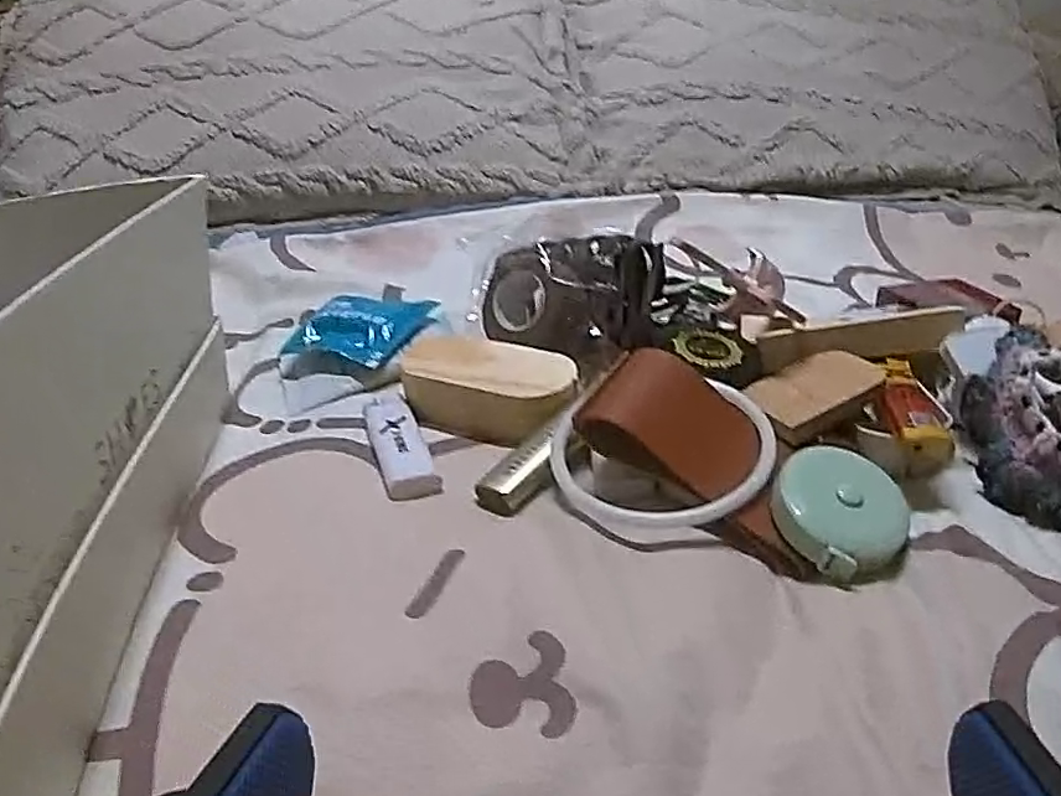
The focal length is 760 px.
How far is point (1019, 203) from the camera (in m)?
0.827
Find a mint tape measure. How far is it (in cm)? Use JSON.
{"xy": [839, 512], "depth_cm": 24.6}
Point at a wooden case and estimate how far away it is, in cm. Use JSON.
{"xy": [487, 382], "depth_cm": 31.4}
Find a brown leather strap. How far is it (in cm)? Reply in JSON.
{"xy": [668, 415], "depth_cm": 27.1}
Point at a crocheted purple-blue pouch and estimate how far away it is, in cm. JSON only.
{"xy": [1034, 435], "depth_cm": 26.6}
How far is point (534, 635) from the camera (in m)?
0.219
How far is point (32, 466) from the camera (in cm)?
15.4
